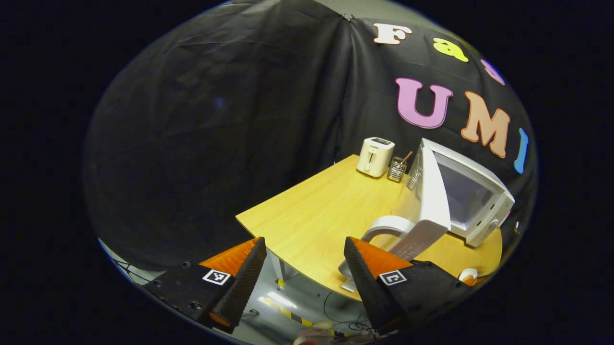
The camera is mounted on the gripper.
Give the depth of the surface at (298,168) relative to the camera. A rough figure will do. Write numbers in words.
Eighty-one centimetres
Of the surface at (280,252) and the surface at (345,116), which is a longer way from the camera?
The surface at (345,116)
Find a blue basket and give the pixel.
Not in the image
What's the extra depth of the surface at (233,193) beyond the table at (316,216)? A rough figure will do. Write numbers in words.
Seventeen centimetres
